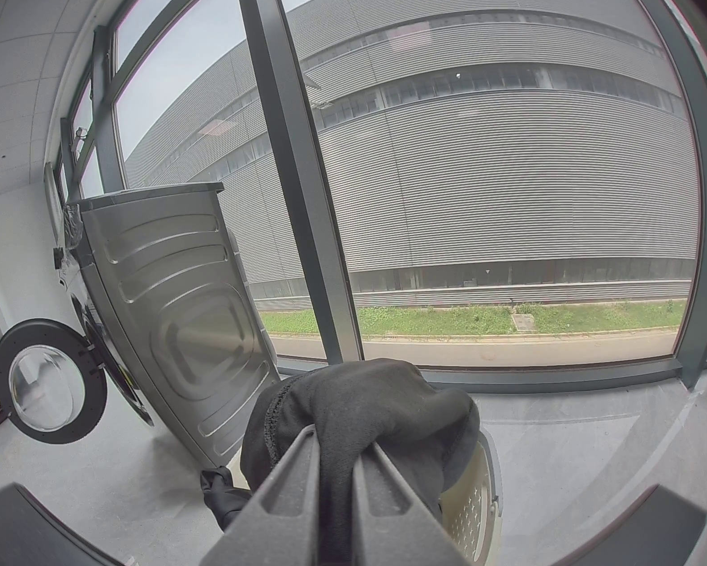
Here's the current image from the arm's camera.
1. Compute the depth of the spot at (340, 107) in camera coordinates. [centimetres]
It's about 62.1 centimetres away.
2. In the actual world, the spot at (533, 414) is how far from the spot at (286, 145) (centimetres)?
Just about 110.9 centimetres.
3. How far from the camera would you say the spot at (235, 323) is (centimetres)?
Estimated at 58.7 centimetres.
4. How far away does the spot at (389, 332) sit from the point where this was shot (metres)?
The spot at (389, 332) sits about 0.855 metres away.
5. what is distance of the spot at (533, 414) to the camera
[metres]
0.580 metres, roughly.
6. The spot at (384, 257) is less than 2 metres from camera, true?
yes
